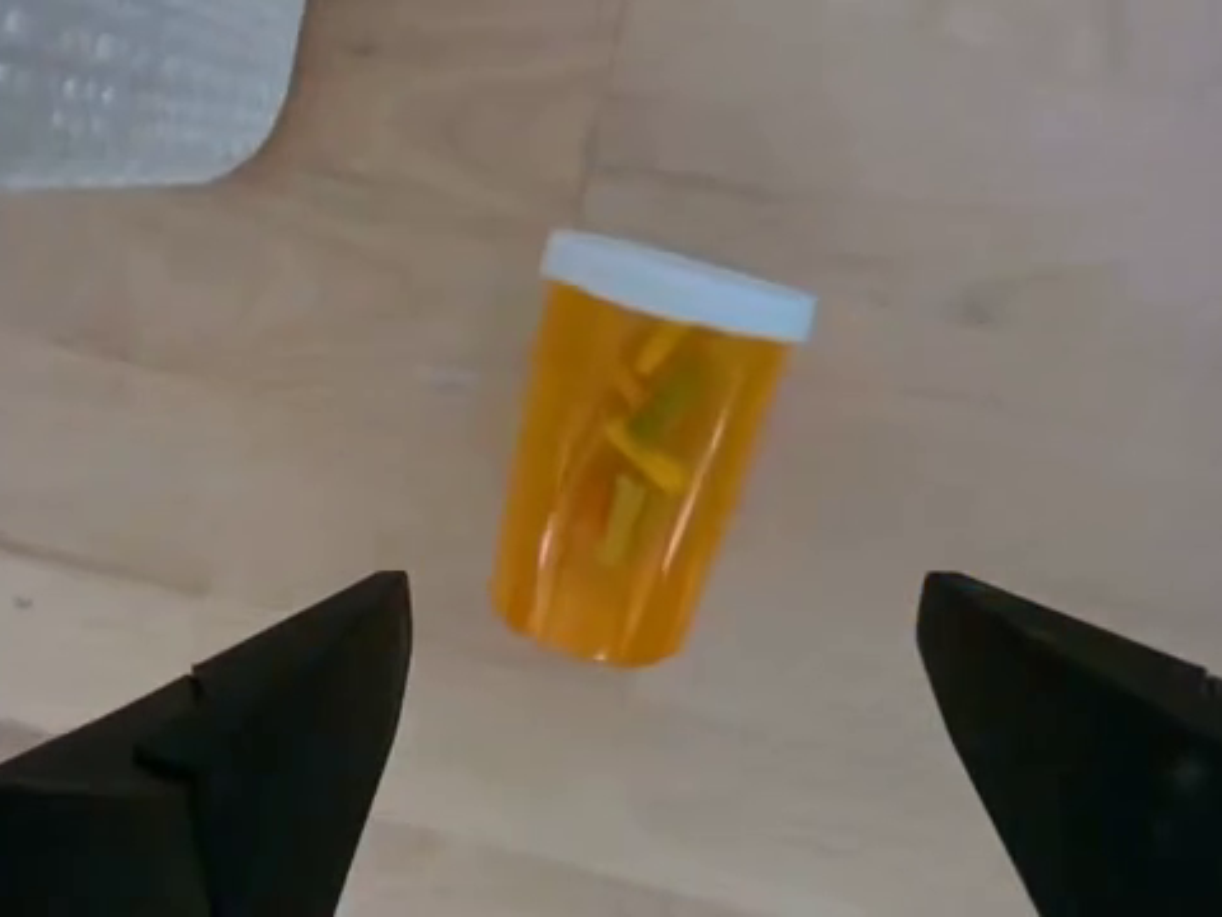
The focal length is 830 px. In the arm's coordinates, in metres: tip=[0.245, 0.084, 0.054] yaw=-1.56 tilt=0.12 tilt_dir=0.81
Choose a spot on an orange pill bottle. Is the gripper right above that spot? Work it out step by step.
Orange pill bottle: at (642, 459)
Where the gripper would land: (658, 508)
Gap right in the picture ≈ -0.003 m
Gap up in the picture ≈ 0.009 m
Picture right, in the arm's axes = (cos(yaw), sin(yaw)) = (cos(-1.56), sin(-1.56)) = (0.011, -1.000)
Picture up, in the arm's axes = (-sin(yaw), cos(yaw)) = (1.000, 0.011)
Move = gap right × picture right + gap up × picture up = -0.003 × (0.011, -1.000) + 0.009 × (1.000, 0.011) = (0.009, 0.003) m
Goal = tip + move = (0.245, 0.084) + (0.009, 0.003) = (0.254, 0.087) m
Length of the move = √(0.009² + 0.003²) = 0.009 m
Lined up (within 0.02 m)? 0.009 < 0.02, so yes
